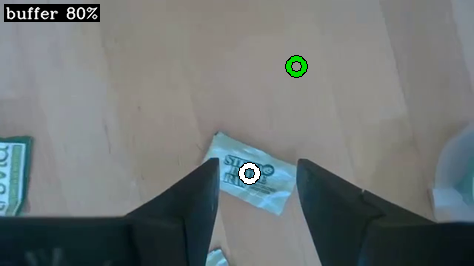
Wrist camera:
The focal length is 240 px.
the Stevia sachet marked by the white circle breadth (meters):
0.034
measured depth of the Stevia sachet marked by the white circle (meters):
0.155
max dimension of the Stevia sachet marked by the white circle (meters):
0.061
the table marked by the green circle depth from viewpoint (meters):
0.159
